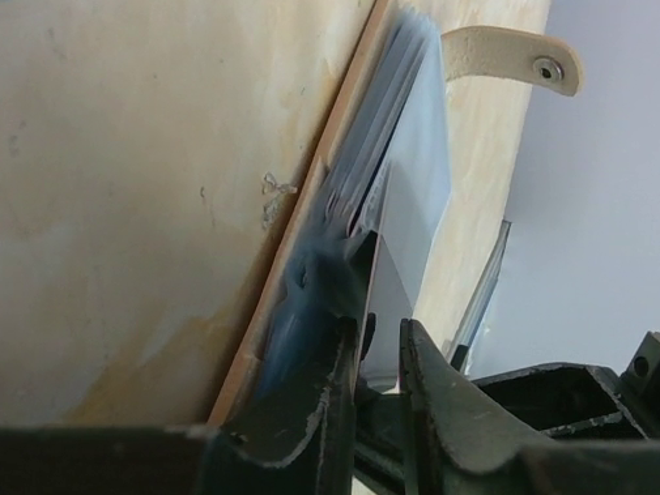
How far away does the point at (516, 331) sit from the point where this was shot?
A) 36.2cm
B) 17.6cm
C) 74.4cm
C) 74.4cm
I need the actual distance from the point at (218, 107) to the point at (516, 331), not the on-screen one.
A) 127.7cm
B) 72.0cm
B) 72.0cm
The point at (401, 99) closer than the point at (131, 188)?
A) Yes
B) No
B) No
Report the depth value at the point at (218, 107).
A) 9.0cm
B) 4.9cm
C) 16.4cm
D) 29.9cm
A) 9.0cm
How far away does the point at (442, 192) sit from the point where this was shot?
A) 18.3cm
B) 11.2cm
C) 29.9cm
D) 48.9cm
A) 18.3cm
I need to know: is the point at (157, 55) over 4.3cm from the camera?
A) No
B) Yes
B) Yes
